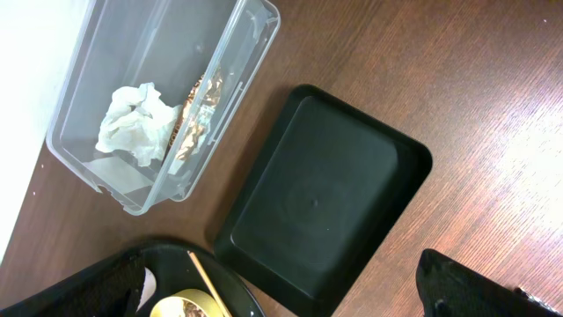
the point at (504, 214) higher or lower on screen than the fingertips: higher
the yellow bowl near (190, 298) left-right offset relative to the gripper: 13 cm left
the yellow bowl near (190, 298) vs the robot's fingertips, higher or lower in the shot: lower
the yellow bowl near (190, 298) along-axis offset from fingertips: 22 cm
